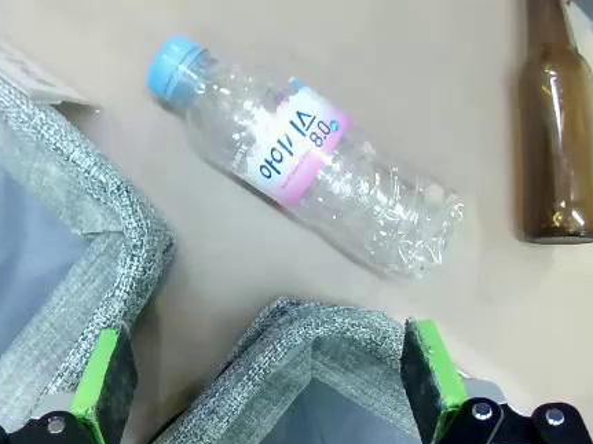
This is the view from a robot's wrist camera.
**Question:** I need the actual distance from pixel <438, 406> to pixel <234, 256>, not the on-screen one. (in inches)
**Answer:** 6.6 in

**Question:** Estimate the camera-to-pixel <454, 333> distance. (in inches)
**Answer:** 11.0 in

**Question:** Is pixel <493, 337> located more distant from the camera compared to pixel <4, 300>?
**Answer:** Yep

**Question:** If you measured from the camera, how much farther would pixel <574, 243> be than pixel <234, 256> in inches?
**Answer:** 1.8 in

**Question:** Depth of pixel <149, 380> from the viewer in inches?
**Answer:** 9.5 in

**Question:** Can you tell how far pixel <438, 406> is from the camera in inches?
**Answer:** 4.0 in

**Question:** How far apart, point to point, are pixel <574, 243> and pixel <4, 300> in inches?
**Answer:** 13.7 in

